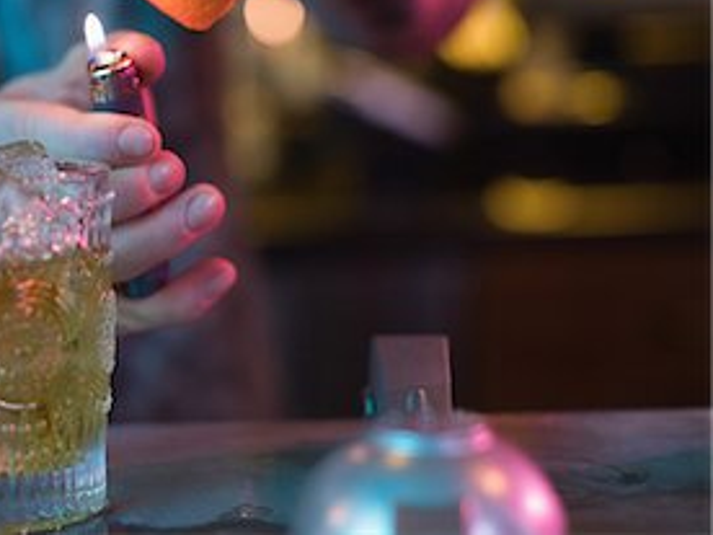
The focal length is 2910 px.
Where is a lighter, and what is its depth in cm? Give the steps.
Pixel: (120, 99)
Edges: (91, 14), (151, 293)
Apparent size = √((151 − 91)² + (293 − 14)²) = 285 px
Real size ≈ 9.0 cm
Depth = focal length × real size / apparent size = 2910 × 9.0 / 285 = 91.9 cm
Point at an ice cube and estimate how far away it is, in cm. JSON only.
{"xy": [19, 166], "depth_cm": 86.9}
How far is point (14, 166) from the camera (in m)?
0.870
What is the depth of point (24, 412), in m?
0.858
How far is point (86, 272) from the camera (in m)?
0.868
